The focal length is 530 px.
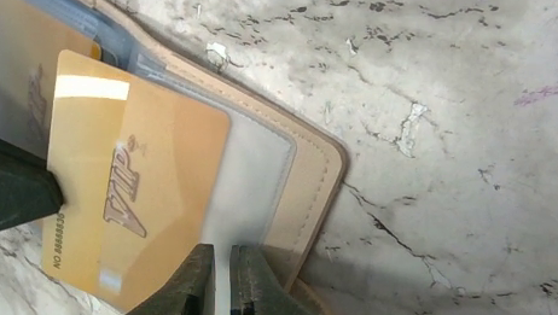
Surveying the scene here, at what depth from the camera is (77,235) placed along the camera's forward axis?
17.4 centimetres

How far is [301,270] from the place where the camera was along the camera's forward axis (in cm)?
14.4

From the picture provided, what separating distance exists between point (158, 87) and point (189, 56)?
0.043 ft

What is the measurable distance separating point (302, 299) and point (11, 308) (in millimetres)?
226

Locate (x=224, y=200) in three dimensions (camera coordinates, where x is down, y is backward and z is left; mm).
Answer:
(13, -150, 16)

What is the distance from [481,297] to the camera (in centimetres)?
11.4

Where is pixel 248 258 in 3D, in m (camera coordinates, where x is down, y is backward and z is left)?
(0.025, -0.128, 0.008)

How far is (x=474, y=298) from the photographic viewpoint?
11.5cm

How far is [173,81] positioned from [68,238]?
2.76 inches

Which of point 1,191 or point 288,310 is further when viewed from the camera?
point 1,191

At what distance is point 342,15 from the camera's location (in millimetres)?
120

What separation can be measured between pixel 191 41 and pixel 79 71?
36 mm

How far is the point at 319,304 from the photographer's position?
14.1 cm

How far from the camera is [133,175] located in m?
0.158

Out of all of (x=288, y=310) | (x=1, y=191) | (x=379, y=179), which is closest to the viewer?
(x=288, y=310)

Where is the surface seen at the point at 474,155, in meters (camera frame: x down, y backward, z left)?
(0.000, -0.108, -0.039)

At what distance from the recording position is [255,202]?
14.4 cm

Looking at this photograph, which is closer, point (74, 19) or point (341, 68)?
point (341, 68)

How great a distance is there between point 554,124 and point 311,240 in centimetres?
6.4

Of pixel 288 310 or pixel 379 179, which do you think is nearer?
pixel 288 310

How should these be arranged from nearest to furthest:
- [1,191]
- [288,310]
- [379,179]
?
[288,310], [379,179], [1,191]

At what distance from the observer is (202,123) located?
146 millimetres

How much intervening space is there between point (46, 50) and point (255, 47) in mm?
80
